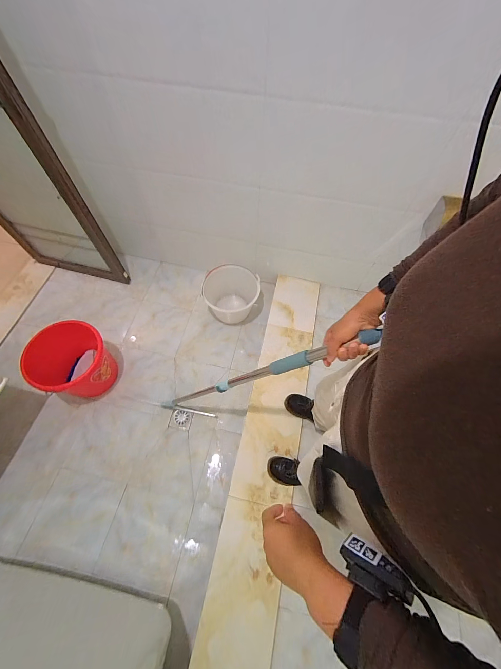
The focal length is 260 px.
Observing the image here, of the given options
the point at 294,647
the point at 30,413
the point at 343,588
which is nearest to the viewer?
the point at 343,588

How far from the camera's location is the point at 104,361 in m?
1.16

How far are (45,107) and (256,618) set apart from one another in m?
2.01

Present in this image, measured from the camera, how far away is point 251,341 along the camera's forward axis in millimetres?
1409

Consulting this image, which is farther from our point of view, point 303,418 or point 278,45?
point 303,418

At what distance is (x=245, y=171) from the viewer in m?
1.07

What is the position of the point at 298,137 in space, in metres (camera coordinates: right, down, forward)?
(0.173, -0.700, 0.943)

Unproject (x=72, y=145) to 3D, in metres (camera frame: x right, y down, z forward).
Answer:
(-0.750, -0.799, 1.117)

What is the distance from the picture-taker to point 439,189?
950 mm

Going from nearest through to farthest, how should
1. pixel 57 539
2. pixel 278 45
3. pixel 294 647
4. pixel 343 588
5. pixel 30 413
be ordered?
pixel 343 588, pixel 278 45, pixel 294 647, pixel 57 539, pixel 30 413

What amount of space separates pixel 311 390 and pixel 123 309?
1.14 metres

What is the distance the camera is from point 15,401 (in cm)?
128.1

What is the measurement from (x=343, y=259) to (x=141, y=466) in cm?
135.9

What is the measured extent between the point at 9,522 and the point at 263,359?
1204mm

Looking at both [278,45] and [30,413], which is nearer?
[278,45]

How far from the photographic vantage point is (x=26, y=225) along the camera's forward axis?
52.59 inches

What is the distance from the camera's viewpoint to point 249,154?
3.331 feet

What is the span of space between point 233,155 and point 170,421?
1.16 metres

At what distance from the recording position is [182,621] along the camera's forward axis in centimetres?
87.7

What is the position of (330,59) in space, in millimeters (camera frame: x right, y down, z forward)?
(231, -791, 766)

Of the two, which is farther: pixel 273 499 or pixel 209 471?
pixel 209 471

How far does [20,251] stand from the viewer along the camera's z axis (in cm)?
175.4

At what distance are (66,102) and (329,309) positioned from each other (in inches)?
55.92
